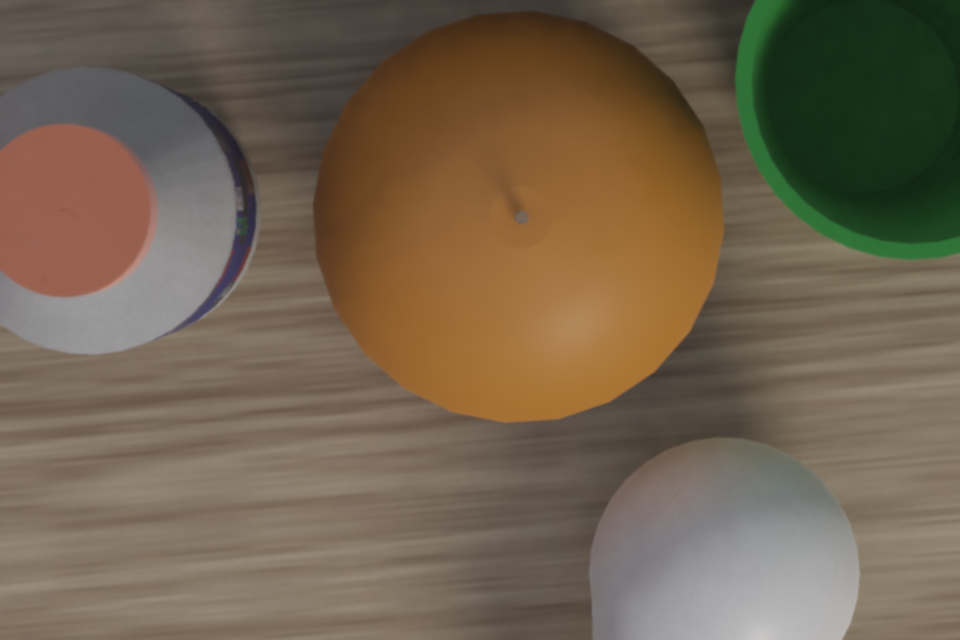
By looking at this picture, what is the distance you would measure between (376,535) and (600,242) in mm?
105

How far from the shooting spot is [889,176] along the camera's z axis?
649mm

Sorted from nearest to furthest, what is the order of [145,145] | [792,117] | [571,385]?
[145,145] → [571,385] → [792,117]

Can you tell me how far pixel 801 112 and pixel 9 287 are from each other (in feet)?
0.585

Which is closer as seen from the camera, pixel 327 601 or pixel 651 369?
pixel 651 369

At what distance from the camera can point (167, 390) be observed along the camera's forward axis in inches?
25.76

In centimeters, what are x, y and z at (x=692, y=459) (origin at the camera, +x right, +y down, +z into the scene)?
(4.2, 2.8, 61.7)

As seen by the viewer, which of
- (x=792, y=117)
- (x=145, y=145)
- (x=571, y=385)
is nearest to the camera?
(x=145, y=145)

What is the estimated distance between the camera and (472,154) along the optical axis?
0.580 meters

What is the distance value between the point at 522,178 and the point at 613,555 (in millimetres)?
83

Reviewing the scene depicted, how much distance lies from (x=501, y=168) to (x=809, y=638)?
0.369ft

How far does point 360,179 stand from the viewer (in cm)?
59.1

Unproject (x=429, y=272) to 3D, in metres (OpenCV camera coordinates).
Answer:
(-0.009, -0.009, 0.583)

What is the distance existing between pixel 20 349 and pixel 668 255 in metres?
0.148

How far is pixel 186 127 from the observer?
57.0 centimetres

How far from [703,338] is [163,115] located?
142mm

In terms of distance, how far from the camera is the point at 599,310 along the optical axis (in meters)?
0.585

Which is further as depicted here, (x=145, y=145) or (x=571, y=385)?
(x=571, y=385)

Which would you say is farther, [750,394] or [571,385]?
[750,394]

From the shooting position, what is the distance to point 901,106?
64.9cm

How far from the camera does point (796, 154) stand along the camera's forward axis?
0.649 meters

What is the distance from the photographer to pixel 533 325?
0.584 meters

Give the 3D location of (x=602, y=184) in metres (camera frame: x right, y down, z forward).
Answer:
(0.023, -0.025, 0.581)
